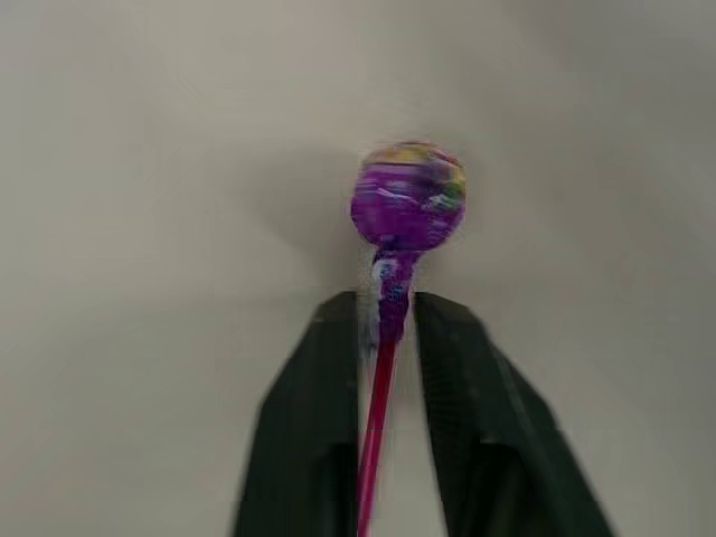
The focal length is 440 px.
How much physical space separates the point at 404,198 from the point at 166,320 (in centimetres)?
6.0

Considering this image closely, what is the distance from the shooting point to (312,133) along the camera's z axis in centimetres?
10.6

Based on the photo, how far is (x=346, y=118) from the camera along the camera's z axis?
0.107m

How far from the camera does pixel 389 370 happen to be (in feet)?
0.327

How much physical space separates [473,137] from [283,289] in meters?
0.060

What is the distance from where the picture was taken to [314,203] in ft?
0.349

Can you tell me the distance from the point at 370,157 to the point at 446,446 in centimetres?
6.2

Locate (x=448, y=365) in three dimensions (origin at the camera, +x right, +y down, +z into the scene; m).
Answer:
(0.015, 0.016, 0.074)

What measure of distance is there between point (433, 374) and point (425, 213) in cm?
3.3

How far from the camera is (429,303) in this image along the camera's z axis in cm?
8.5

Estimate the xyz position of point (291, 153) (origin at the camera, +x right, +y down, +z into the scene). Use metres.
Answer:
(-0.016, -0.028, 0.105)

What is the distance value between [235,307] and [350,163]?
0.044 meters

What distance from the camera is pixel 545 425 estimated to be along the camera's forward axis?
0.212 ft

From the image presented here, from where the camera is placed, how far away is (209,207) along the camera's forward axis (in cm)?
10.2

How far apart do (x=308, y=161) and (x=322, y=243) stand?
0.020 metres

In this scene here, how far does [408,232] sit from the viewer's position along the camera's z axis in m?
0.092

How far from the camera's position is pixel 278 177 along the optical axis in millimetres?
105

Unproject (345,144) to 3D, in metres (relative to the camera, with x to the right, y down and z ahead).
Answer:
(-0.003, -0.030, 0.107)
